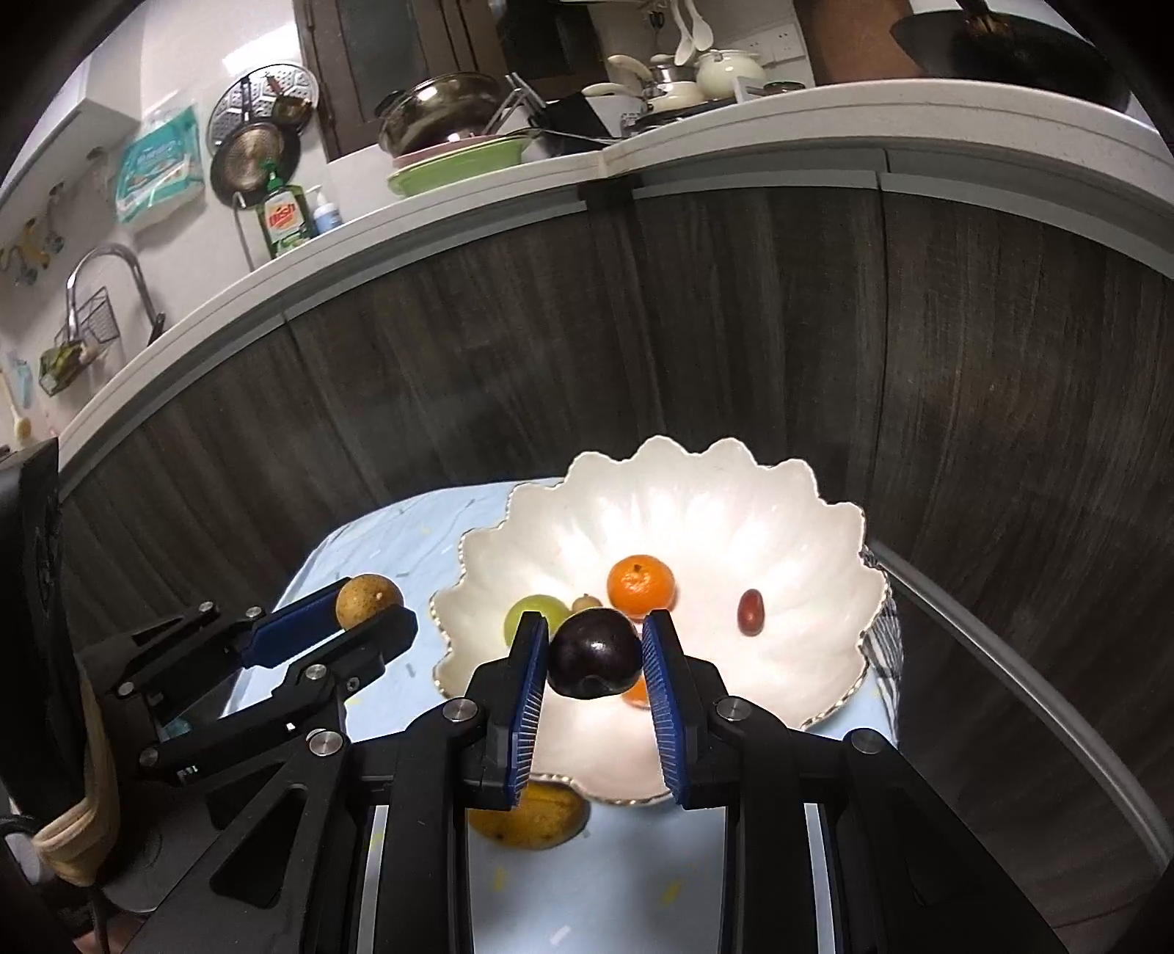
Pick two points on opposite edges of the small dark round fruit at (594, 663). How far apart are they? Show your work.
Physical span ≈ 2.6 cm
Edges: (594, 607), (594, 698)
Apparent span = 698 - 607 = 91 px
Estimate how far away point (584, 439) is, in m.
0.66
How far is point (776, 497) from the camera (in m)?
0.32
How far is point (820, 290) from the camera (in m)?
0.31
